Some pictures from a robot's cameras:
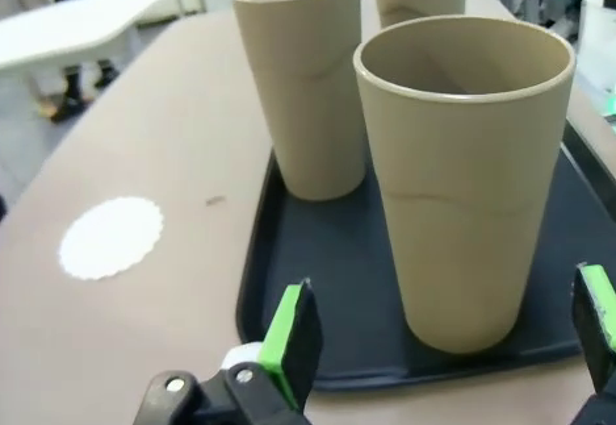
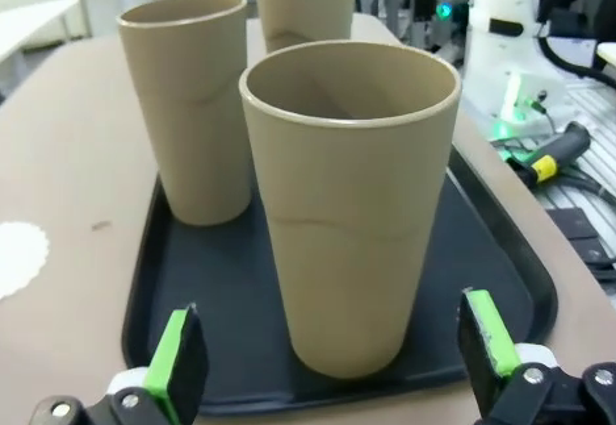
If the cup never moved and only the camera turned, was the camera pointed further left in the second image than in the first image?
no
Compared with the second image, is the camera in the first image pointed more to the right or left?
left
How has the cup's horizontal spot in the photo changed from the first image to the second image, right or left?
left
